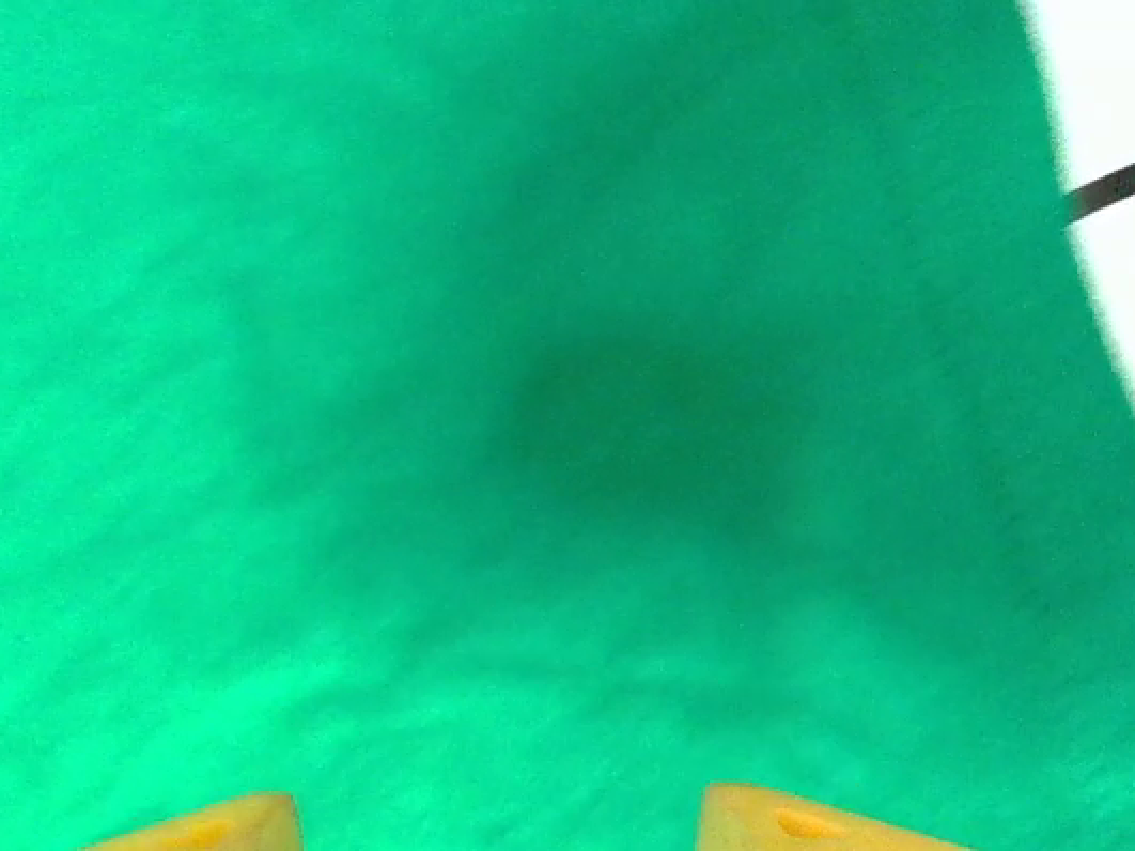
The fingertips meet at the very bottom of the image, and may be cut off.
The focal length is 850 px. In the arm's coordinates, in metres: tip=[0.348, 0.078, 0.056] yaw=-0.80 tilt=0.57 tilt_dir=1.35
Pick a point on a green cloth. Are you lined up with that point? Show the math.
Green cloth: at (486, 428)
Going straight down, the gripper lands at: (588, 734)
Offset right in the picture ≈ -0.016 m
Offset up in the picture ≈ 0.050 m
Picture right, in the arm's axes = (cos(yaw), sin(yaw)) = (cos(-0.80), sin(-0.80)) = (0.697, -0.717)
Picture up, in the arm's axes = (-sin(yaw), cos(yaw)) = (0.717, 0.697)
Move = offset right × picture right + offset up × picture up = -0.016 × (0.697, -0.717) + 0.050 × (0.717, 0.697) = (0.025, 0.046) m
Goal = tip + move = (0.348, 0.078) + (0.025, 0.046) = (0.373, 0.124) m
Distance to move = √(0.025² + 0.046²) = 0.052 m
Lined up (within 0.02 m)? 0.052 ≥ 0.02, so no
